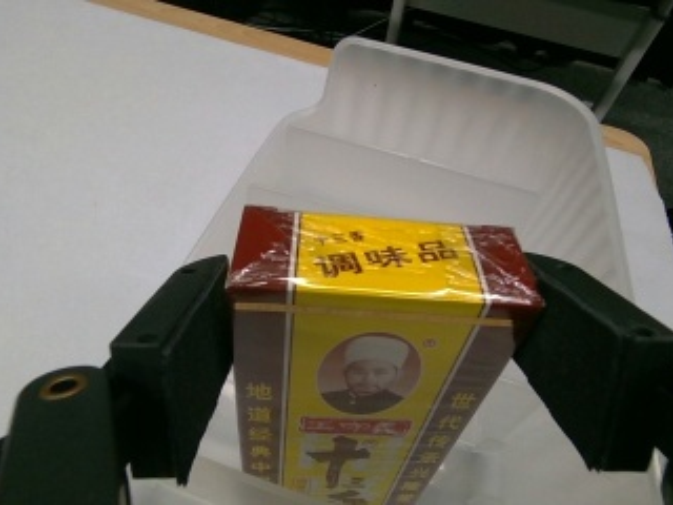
Locate the seasoning box and estimate the distance from the camera (centimetres). Return JSON. Answer: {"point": [377, 348], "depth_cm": 8.5}
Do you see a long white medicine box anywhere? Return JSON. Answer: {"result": false}
Depth order question: does pixel (343,476) come after pixel (348,156) going away from the camera? Return JSON. Answer: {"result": false}
